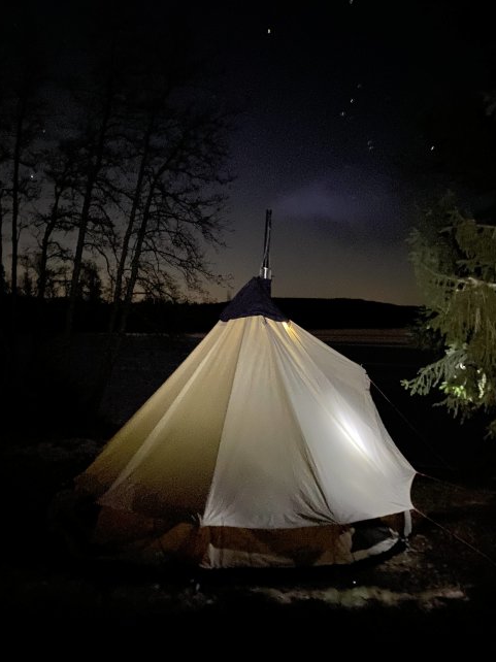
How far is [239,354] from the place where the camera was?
515 cm

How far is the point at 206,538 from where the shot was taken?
467 centimetres

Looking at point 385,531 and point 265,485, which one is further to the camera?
point 385,531

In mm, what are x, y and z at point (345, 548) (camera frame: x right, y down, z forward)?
(803, 1780, 4832)

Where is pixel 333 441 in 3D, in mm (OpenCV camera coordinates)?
(721, 934, 4982)

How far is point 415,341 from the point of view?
29.3ft

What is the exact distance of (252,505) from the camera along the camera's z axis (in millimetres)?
4439

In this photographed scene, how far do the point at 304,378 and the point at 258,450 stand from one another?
82 centimetres

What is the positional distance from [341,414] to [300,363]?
58 cm

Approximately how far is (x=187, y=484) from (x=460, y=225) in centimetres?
422

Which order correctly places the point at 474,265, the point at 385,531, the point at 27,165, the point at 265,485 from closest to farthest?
the point at 265,485
the point at 385,531
the point at 474,265
the point at 27,165

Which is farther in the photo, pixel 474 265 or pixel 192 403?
pixel 474 265

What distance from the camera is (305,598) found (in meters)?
4.08

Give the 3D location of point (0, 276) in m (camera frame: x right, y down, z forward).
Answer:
(-6.53, -1.43, 15.61)

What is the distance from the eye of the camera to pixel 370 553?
489cm

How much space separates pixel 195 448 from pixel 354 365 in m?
1.98

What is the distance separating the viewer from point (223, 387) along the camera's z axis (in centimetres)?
508

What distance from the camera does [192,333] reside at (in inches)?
650

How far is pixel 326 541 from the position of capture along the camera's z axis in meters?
4.89

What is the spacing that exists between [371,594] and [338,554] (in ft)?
1.91

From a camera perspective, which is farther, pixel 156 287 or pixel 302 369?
pixel 156 287

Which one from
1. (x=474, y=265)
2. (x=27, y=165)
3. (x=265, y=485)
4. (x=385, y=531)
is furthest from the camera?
(x=27, y=165)

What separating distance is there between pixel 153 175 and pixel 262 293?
402 inches
